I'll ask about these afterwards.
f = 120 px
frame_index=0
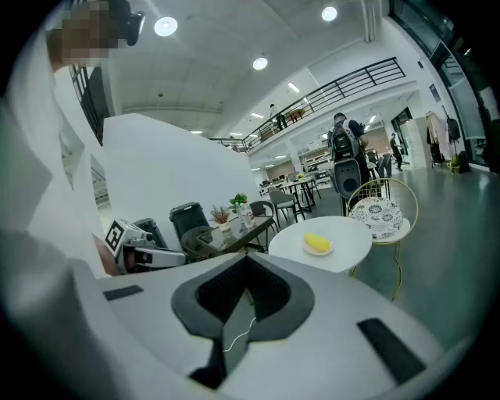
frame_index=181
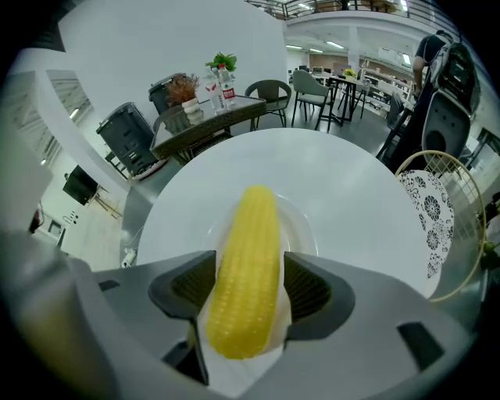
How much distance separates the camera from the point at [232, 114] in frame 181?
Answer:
Around 0.49 m.
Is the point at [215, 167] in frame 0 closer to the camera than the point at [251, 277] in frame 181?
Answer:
No.
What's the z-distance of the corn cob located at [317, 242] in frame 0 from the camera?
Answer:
Around 0.44 m.
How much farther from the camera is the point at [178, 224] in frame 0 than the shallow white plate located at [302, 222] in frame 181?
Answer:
1.62 m.
